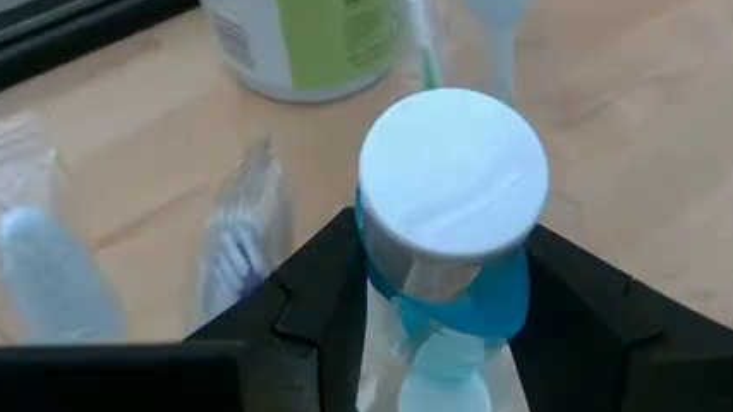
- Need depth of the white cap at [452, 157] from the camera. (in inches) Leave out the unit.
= 3.0
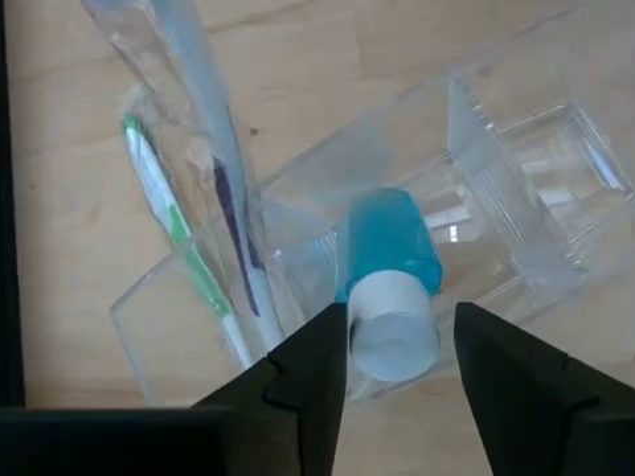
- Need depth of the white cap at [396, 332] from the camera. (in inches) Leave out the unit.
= 3.8
